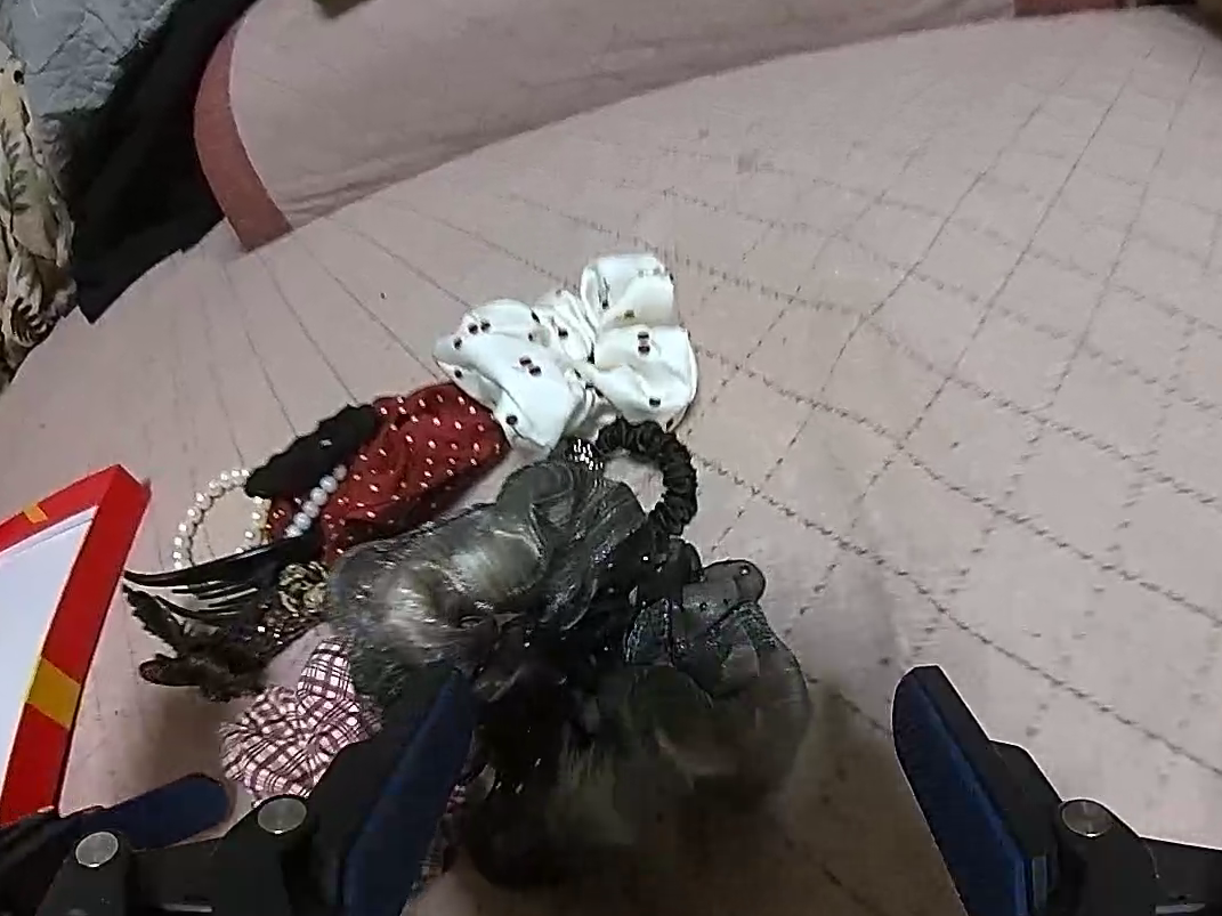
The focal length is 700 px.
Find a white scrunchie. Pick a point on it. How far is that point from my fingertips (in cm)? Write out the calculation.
Where the fingertips would meet: pixel (687, 678), depth ≈ 12.9 cm
White scrunchie: pixel (569, 362), depth ≈ 21.1 cm
Ahead = object depth - fingertip depth = 21.1 - 12.9 = 8.2 cm
Right of the fingertips ≈ -3.5 cm
Down from the fingertips ≈ -7.4 cm
Total distance = √(ahead² + right² + down²) = √(8.2² + (-3.5)² + (-7.4)²) = 11.6 cm
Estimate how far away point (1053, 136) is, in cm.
26.0
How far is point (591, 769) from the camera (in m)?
0.12
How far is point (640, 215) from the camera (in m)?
0.31
